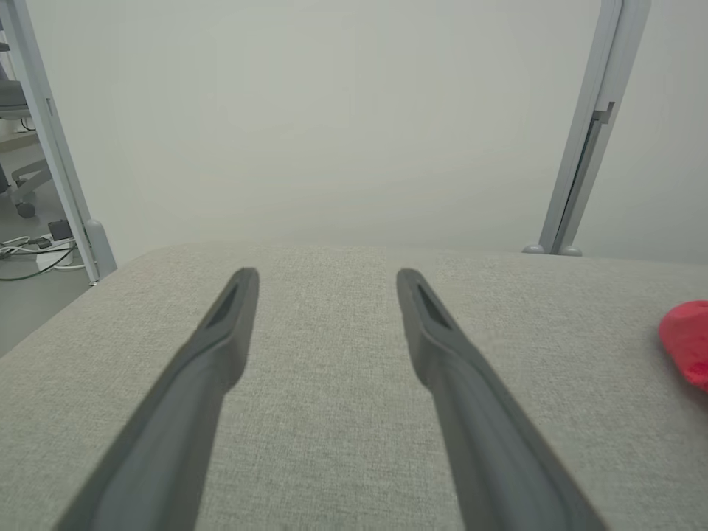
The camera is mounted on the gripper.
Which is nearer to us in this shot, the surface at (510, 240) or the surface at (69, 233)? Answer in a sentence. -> When the surface at (510, 240) and the surface at (69, 233) are compared by distance to the camera, the closer is the surface at (510, 240).
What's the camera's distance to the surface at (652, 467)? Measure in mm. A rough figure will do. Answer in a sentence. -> As far as I can tell, the surface at (652, 467) is 198 mm from the camera.
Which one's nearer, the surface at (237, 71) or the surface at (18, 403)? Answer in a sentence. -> In this photo, of the surface at (237, 71) and the surface at (18, 403), the one closer to the camera is the surface at (18, 403).
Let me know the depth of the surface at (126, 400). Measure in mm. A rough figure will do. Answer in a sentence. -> From the viewpoint of this photo, the surface at (126, 400) is 236 mm away.
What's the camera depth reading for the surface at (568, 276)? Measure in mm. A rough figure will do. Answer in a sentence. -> The depth of the surface at (568, 276) is 378 mm.
